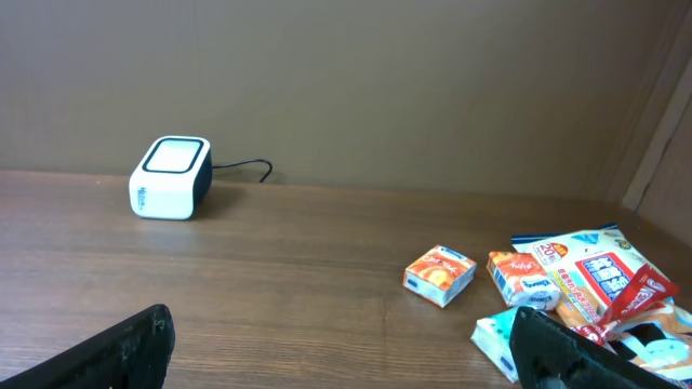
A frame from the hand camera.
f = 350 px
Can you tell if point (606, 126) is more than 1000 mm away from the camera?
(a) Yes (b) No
(b) No
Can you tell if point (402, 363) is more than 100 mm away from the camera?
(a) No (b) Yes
(b) Yes
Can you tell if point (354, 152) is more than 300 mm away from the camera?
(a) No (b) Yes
(b) Yes
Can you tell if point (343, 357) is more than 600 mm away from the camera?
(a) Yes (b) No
(b) No
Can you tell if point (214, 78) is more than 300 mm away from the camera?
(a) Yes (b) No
(a) Yes
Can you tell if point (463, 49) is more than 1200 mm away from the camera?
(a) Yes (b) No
(b) No
